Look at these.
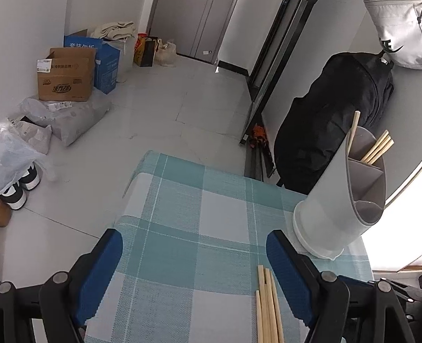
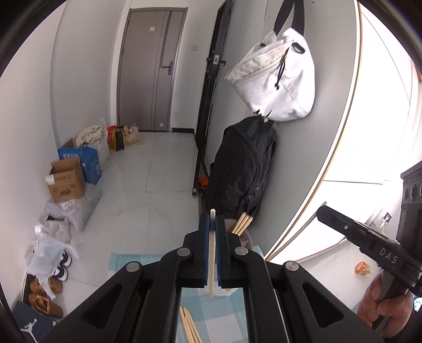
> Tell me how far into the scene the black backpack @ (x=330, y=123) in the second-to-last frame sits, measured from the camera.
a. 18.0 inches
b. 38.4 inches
a. 18.0 inches
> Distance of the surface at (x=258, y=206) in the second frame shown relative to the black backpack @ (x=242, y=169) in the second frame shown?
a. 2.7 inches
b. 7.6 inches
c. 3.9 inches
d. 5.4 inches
b. 7.6 inches
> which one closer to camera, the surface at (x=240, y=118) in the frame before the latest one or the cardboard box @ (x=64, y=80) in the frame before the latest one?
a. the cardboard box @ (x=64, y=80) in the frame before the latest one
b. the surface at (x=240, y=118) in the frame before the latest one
a. the cardboard box @ (x=64, y=80) in the frame before the latest one
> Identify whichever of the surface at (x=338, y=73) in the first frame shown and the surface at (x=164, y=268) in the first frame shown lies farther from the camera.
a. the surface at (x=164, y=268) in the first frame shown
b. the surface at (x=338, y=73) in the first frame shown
b. the surface at (x=338, y=73) in the first frame shown
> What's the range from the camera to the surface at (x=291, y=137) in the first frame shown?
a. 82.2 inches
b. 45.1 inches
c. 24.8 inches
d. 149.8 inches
c. 24.8 inches
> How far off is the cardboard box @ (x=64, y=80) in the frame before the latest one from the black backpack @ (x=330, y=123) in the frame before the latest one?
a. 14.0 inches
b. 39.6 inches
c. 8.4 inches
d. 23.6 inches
b. 39.6 inches
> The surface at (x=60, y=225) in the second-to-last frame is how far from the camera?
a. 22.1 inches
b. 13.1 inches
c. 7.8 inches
a. 22.1 inches
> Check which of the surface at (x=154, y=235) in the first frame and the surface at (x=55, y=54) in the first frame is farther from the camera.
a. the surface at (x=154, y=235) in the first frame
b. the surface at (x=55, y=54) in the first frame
b. the surface at (x=55, y=54) in the first frame
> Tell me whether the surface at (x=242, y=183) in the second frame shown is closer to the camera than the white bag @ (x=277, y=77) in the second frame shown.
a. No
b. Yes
a. No
